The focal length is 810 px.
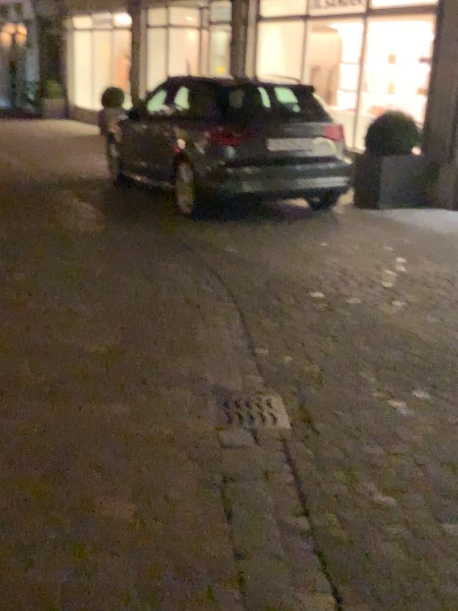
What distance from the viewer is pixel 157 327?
4.59 m

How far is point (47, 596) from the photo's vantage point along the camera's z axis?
216 centimetres

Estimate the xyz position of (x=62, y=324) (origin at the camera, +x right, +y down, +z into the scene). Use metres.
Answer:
(-0.92, 0.10, 4.53)

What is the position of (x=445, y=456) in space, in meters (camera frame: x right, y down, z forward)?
(0.84, 0.59, 3.12)

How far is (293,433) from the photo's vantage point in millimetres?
3331

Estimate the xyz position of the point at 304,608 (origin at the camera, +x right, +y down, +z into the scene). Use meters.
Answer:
(0.21, 0.83, 2.19)

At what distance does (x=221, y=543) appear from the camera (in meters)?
2.48

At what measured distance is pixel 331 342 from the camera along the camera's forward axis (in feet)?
14.7

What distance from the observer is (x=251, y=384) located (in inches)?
152

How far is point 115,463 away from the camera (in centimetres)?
296

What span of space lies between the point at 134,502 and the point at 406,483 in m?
0.98

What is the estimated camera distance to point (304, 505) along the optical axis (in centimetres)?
274

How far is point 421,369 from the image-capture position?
13.4ft
